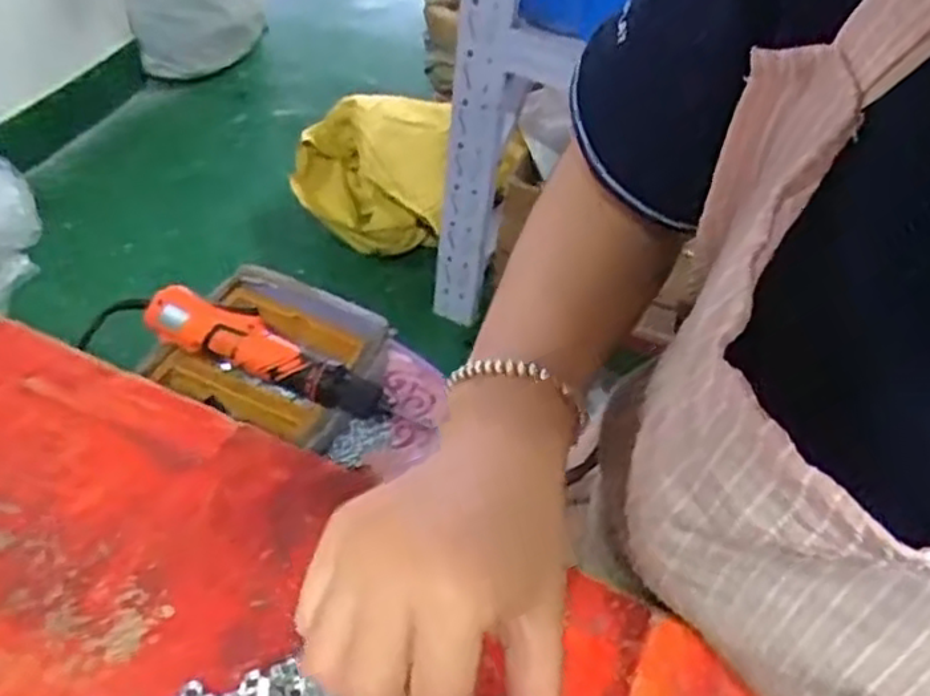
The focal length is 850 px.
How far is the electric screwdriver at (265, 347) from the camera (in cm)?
74.0
